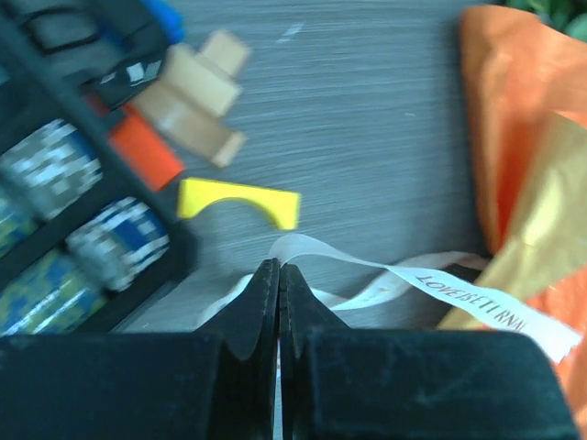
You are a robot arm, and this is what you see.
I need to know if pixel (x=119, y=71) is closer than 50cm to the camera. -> Yes
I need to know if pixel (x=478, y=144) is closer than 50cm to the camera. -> Yes
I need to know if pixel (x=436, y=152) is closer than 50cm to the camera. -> Yes
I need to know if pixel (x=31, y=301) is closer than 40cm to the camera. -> Yes
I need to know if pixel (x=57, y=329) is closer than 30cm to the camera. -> Yes
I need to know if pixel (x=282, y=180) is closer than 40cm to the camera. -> Yes
